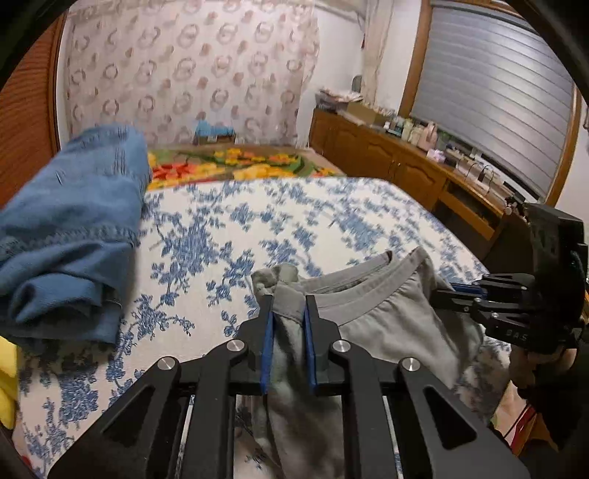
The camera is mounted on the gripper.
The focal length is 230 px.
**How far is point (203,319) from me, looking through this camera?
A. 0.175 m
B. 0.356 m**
A

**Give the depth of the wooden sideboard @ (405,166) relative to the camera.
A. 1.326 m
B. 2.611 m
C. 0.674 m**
A

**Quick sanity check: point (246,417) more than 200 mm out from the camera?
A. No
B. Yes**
A

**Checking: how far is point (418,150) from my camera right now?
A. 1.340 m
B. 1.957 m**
A

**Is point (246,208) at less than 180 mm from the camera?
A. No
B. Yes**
A

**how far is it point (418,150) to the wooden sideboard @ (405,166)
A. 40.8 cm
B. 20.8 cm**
B

